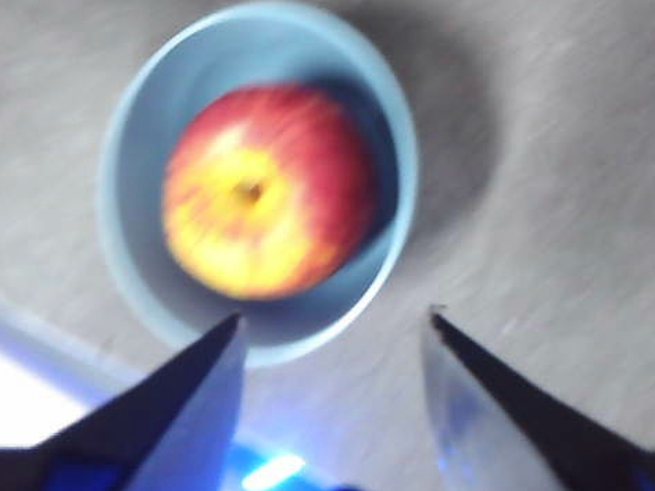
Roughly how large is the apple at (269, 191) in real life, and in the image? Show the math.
True span ~ 7.2 cm
Edge pixels: (269, 85), (269, 298)
Apparent span = 298 - 85 = 213 px
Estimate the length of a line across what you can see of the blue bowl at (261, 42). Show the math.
True span ~ 11.4 cm
Edge pixels: (105, 140), (412, 220)
Apparent span = sqrt((412 - 105)**2 + (220 - 140)**2) = 317 px
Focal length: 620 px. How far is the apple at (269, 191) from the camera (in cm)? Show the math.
Depth = focal length * true span / apparent span = 620 * 7.2 / 213 = 21.0 cm
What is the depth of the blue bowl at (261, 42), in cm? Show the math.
Depth = focal length * true span / apparent span = 620 * 11.4 / 317 = 22.3 cm
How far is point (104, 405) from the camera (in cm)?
7.5
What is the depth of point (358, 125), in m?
0.22
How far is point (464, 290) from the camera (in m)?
0.24
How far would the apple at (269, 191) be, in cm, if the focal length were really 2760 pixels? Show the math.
Depth = focal length * true span / apparent span = 2760 * 7.2 / 213 = 93.3 cm
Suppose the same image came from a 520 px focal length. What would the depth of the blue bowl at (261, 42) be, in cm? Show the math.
Depth = focal length * true span / apparent span = 520 * 11.4 / 317 = 18.7 cm
